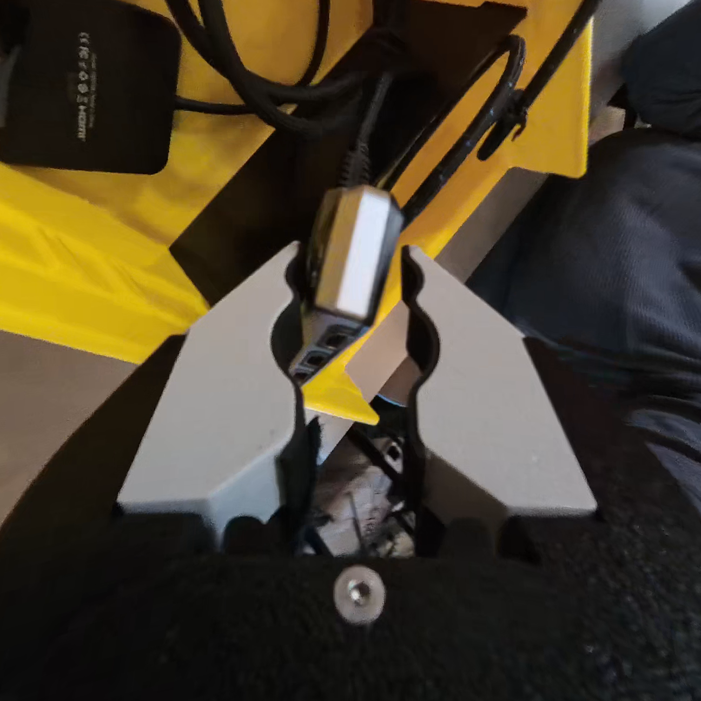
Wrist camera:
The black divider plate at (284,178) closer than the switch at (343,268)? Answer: No.
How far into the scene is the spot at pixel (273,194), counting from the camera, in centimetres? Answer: 19.4 centimetres.
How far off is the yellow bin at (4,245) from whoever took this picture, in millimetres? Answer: 114 millimetres.
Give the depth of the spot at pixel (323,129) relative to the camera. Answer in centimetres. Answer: 16.8 centimetres.
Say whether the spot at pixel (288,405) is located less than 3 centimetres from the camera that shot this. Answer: No.
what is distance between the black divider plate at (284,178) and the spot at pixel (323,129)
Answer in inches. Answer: 1.3 inches.
